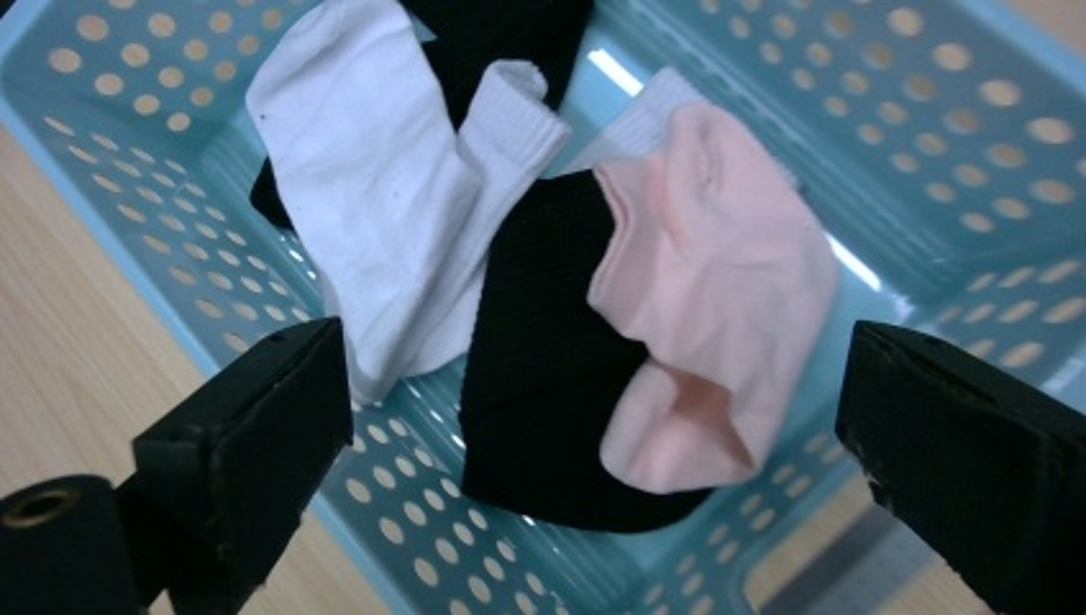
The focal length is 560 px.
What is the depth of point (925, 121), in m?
0.167
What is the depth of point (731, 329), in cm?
17.7
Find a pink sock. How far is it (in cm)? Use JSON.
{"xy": [715, 295], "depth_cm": 18.5}
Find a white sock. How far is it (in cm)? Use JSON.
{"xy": [385, 178], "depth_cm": 21.1}
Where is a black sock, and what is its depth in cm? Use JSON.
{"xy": [539, 347], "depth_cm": 19.5}
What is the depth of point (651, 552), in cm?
20.9
